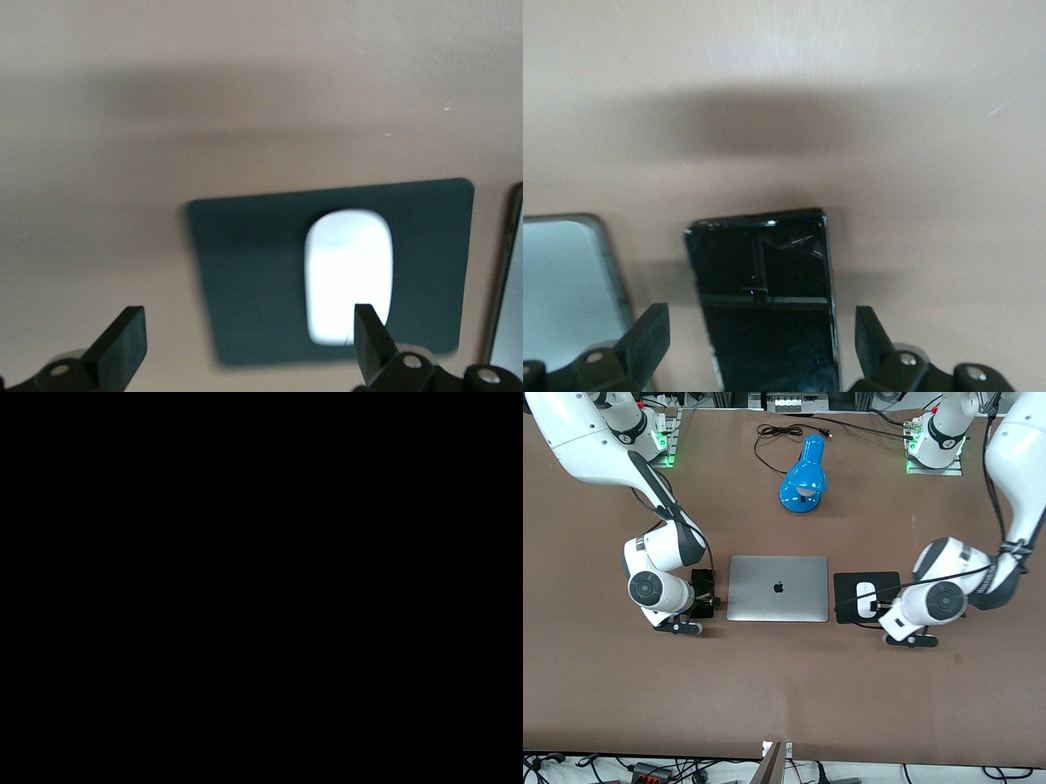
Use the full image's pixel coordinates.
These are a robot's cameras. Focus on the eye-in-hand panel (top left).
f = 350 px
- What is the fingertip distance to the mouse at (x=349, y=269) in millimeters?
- 125 millimeters
